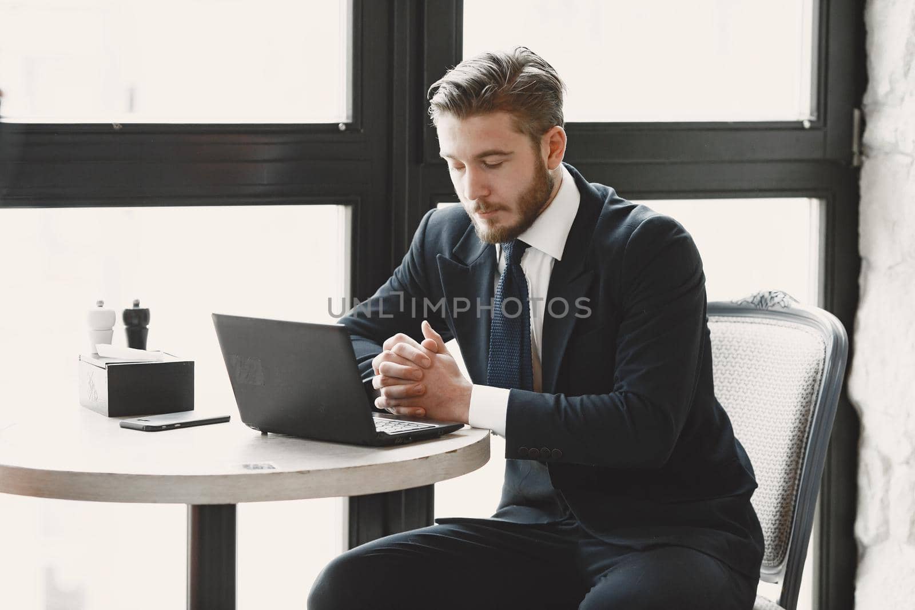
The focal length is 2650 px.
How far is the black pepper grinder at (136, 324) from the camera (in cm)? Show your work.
Endpoints: (137, 299), (132, 348)
Actual size: about 8.4 cm
Size in pixels = sqrt((137 - 132)^2 + (348 - 299)^2) = 49 px
Depth = focal length * actual size / size in pixels = 2650 * 8.4 / 49 = 454.3 cm
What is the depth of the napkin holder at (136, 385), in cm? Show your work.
Endpoints: (79, 387), (194, 384)
Actual size: about 18.3 cm
Size in pixels = sqrt((194 - 79)^2 + (387 - 384)^2) = 115 px
Depth = focal length * actual size / size in pixels = 2650 * 18.3 / 115 = 421.7 cm
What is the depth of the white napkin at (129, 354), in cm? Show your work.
Endpoints: (95, 349), (163, 359)
Actual size: about 11.0 cm
Size in pixels = sqrt((163 - 95)^2 + (359 - 349)^2) = 69 px
Depth = focal length * actual size / size in pixels = 2650 * 11.0 / 69 = 422.5 cm
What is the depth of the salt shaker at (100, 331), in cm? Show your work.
Endpoints: (97, 301), (97, 354)
Actual size: about 8.8 cm
Size in pixels = 354 - 301 = 53 px
Depth = focal length * actual size / size in pixels = 2650 * 8.8 / 53 = 440.0 cm
